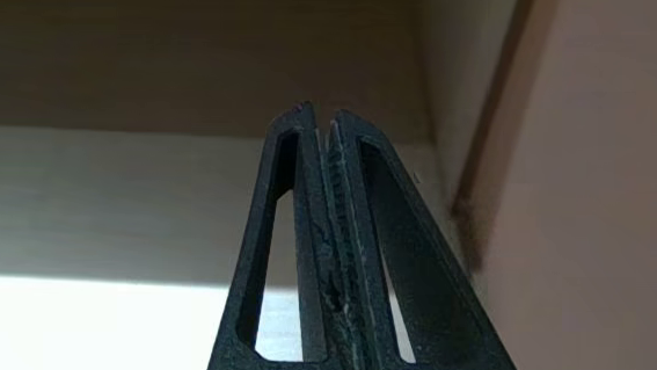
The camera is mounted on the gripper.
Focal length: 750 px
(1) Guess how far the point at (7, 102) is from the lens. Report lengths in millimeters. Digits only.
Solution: 1090
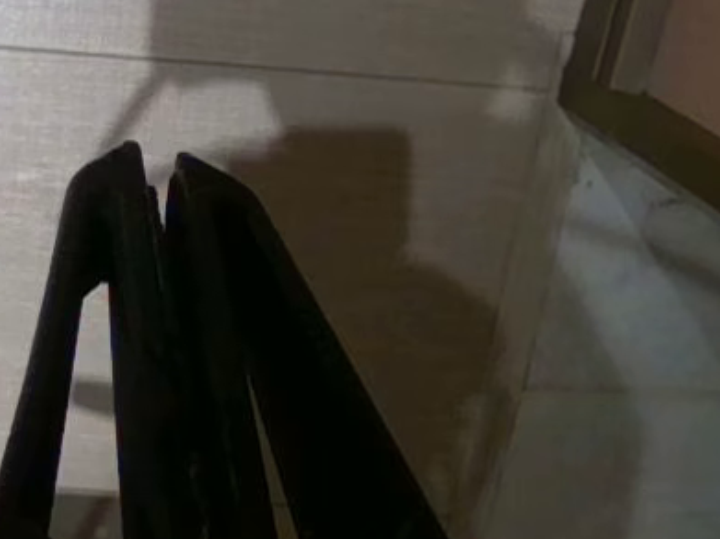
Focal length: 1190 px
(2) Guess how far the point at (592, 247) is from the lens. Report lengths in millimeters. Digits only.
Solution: 522
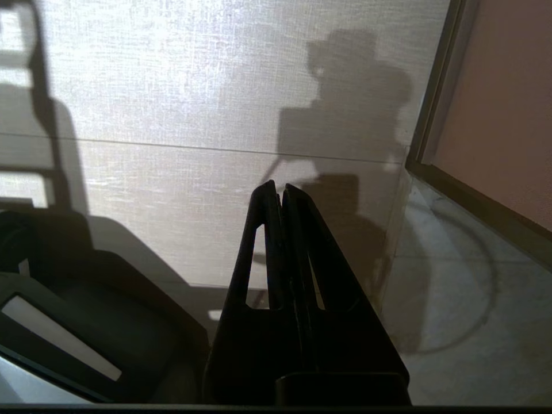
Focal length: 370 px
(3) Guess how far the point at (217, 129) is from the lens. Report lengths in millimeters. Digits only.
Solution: 444
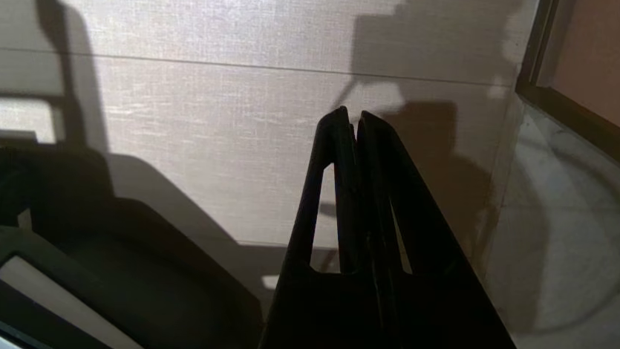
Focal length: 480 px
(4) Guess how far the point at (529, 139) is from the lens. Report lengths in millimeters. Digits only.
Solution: 475
